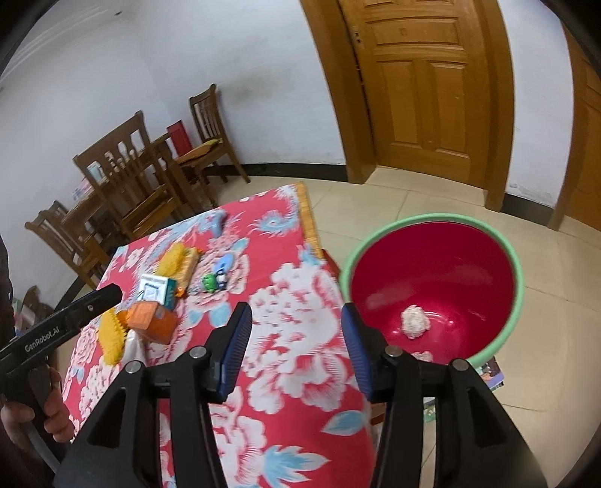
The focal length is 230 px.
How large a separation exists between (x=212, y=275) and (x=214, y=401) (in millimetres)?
259

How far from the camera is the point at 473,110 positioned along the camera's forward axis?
807 millimetres

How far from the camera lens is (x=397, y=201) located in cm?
120.1

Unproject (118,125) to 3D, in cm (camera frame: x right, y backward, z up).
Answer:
(-193.3, -163.8, 133.1)

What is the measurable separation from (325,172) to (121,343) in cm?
152.1

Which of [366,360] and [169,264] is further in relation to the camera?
[169,264]

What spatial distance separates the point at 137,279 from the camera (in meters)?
0.391

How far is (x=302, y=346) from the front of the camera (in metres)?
0.215

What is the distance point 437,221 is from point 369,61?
1.294m

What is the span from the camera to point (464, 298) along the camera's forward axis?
0.352 meters

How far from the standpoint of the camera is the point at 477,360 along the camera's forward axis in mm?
158

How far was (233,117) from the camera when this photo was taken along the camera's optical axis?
160.5cm

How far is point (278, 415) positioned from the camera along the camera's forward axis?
6.62 inches

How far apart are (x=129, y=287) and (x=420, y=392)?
50.7cm

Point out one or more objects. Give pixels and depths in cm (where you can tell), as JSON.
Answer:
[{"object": "crumpled white wad", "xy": [414, 321], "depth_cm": 40.8}, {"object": "printed sheet", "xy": [491, 373]}]

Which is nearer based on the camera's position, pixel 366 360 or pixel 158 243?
pixel 366 360

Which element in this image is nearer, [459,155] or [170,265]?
[170,265]

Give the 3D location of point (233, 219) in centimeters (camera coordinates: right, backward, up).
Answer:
(-12.5, -43.4, 5.8)
